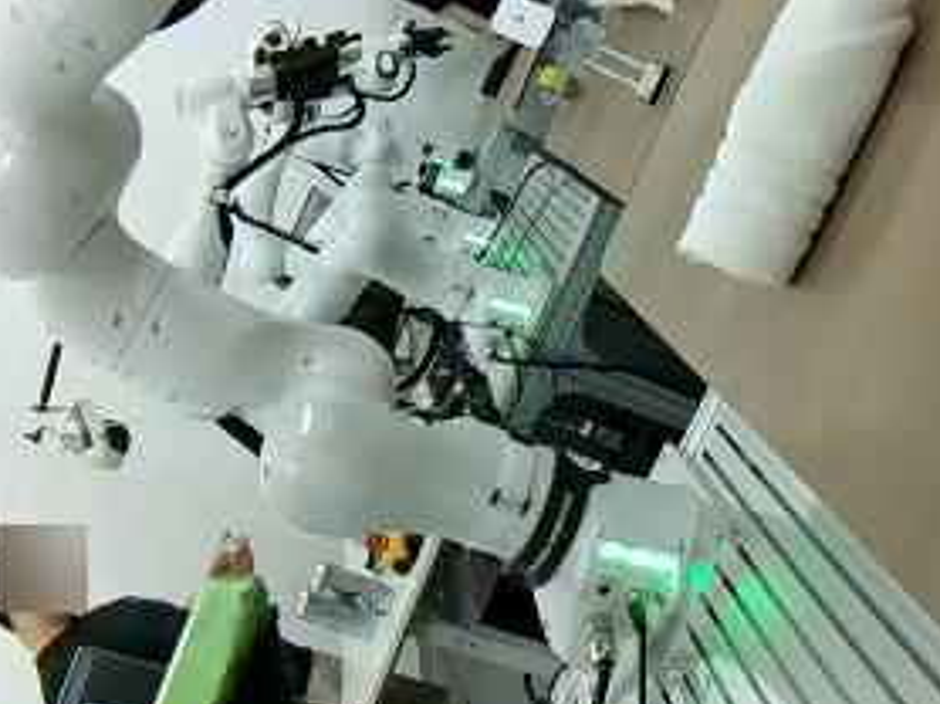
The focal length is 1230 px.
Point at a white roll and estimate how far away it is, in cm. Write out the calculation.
Pixel: (816, 82)
Edge pixels: (739, 98), (852, 151)
Size in the image = sqrt((852 - 739)**2 + (151 - 98)**2) = 125 px
Physical size ~ 7.9 cm
Distance from the camera = focal length * physical size / size in the image = 1230 * 7.9 / 125 = 77.7 cm
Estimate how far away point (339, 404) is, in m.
0.994
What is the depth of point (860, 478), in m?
0.609
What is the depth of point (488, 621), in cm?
263.6
